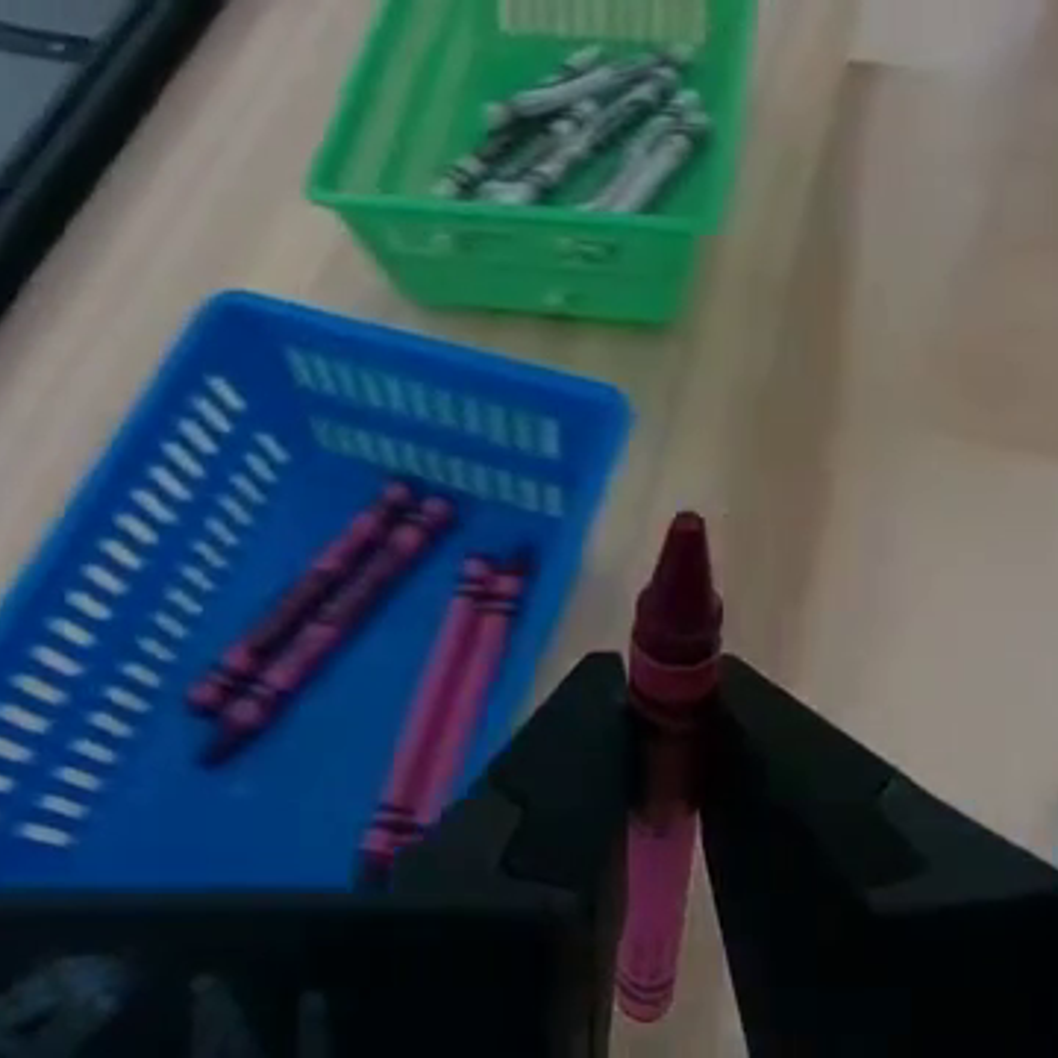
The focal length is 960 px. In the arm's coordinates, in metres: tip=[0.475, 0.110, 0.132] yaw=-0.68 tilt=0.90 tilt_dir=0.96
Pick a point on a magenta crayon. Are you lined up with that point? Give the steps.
Magenta crayon: pixel (662, 739)
Spot straight below the gripper: (676, 702)
Gap right in the image ≈ -0.001 m
Gap up in the image ≈ -0.008 m
Image right, in the arm's axes = (cos(yaw), sin(yaw)) = (cos(-0.68), sin(-0.68)) = (0.778, -0.629)
Image up, in the arm's axes = (-sin(yaw), cos(yaw)) = (0.629, 0.778)
Move = gap right × image right + gap up × image up = -0.001 × (0.778, -0.629) + (-0.008) × (0.629, 0.778) = (-0.006, -0.006) m
Target = tip + move = (0.475, 0.110) + (-0.006, -0.006) = (0.469, 0.104) m
Length of the move = √((-0.006)² + (-0.006)²) = 0.008 m
Lined up (within 0.02 m)? 0.008 < 0.02, so yes
